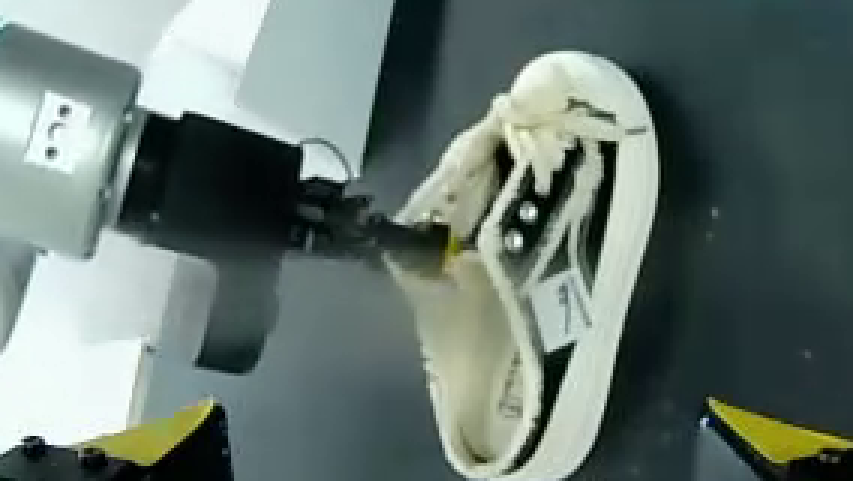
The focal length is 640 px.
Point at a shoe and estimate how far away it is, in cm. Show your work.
Location: (545, 187)
Opposite edges: (459, 469), (568, 53)
Size in pixels = sqrt((568 - 459)^2 + (469 - 53)^2) = 430 px
True size ≈ 24.4 cm
Distance = focal length * true size / size in pixels = 640 * 24.4 / 430 = 36.3 cm
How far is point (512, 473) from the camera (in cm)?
29.9
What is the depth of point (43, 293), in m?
1.348
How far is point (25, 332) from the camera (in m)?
1.288
